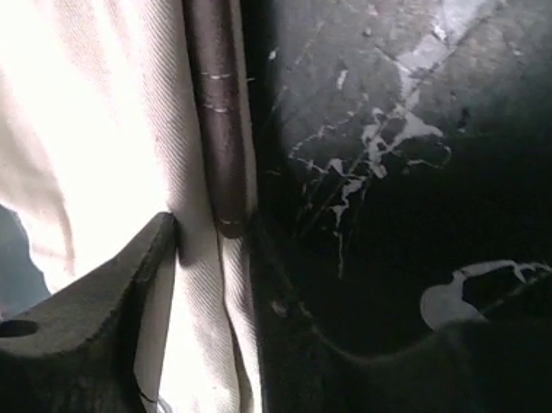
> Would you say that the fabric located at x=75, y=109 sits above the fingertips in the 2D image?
Yes
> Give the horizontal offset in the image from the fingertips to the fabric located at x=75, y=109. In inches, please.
1.6 in to the left
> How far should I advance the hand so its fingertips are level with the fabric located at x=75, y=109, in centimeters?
Approx. 3.6 cm
